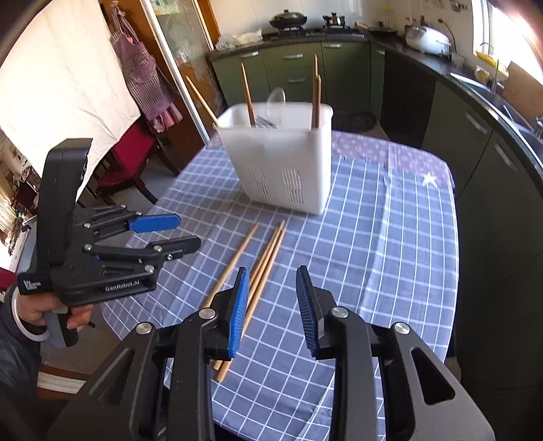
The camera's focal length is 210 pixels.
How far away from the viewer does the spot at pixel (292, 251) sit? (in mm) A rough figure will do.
Around 302 mm.
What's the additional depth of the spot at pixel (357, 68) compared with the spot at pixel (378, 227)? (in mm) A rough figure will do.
Roughly 946 mm farther from the camera.
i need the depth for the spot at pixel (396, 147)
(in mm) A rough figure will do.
It's roughly 377 mm from the lens.
